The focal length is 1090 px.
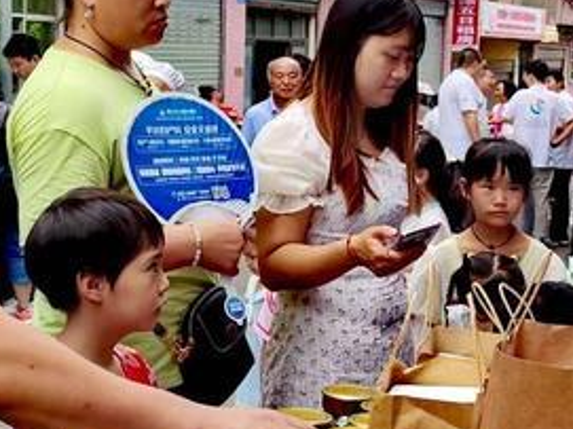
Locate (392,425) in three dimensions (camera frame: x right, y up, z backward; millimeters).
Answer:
(130, -261, -1349)

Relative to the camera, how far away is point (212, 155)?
237cm

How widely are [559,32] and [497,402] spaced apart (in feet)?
99.0

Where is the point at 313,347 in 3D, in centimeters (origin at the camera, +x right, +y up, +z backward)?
(7, -32, -260)

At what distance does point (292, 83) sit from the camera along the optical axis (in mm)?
7594

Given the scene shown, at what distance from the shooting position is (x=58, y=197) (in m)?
2.14

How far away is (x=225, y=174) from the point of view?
240 centimetres

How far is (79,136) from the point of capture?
2.18 meters

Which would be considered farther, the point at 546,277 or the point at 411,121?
the point at 546,277

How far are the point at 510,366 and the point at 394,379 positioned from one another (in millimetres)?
253

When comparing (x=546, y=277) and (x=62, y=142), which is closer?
(x=62, y=142)

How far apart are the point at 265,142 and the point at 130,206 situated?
2.26 ft

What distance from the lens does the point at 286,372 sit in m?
2.63

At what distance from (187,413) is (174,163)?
1053 millimetres

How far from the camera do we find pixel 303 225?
256 centimetres

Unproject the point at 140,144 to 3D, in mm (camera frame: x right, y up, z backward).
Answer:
(-301, 144, -2236)

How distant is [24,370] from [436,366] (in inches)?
24.4

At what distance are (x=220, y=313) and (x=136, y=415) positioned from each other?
3.61ft

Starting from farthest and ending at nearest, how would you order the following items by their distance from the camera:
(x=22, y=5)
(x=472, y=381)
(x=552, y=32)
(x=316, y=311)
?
(x=552, y=32) > (x=22, y=5) > (x=316, y=311) > (x=472, y=381)

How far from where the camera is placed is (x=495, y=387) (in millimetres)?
1295

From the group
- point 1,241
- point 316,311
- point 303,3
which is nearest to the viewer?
point 316,311

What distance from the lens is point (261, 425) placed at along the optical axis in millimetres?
1315

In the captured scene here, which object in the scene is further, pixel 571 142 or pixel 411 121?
pixel 571 142
